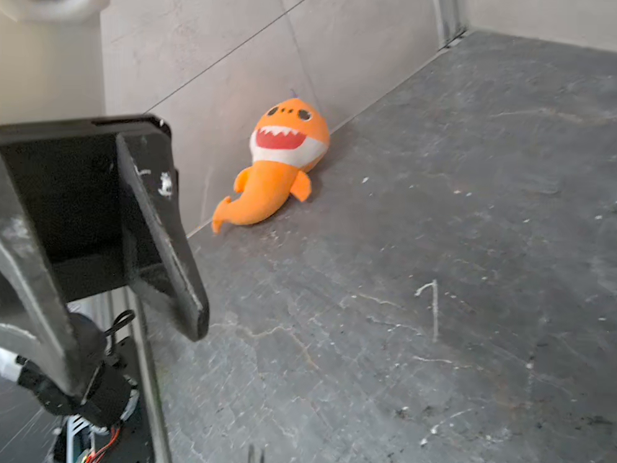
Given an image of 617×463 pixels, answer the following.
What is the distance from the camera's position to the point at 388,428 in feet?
1.23

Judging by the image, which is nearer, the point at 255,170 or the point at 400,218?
the point at 400,218

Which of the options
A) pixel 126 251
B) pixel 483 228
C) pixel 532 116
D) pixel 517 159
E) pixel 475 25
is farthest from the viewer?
pixel 475 25

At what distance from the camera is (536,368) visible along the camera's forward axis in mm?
370

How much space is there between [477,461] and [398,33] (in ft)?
2.27

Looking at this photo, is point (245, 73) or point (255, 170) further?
point (245, 73)

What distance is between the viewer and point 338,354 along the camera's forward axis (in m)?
0.44

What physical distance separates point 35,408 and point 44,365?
0.57 m

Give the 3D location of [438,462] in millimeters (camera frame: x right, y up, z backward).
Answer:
(101, -174, -344)

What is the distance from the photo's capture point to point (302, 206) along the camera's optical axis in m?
0.63

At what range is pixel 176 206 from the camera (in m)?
0.14

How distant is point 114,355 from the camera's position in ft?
1.76

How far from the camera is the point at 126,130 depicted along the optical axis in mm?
161

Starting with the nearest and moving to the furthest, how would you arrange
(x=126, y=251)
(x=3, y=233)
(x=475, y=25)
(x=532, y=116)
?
1. (x=3, y=233)
2. (x=126, y=251)
3. (x=532, y=116)
4. (x=475, y=25)

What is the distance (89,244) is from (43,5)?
0.09 meters

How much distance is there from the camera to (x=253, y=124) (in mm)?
754

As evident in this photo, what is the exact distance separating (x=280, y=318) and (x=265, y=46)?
44.0 centimetres

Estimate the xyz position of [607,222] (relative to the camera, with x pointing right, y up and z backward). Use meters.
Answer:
(0.277, 0.006, -0.438)

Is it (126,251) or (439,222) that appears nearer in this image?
(126,251)

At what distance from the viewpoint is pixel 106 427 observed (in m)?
0.45

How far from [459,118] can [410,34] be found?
0.895 feet

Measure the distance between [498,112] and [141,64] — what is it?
0.52 meters

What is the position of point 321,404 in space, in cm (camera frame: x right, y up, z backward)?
(0.9, -16.0, -41.0)
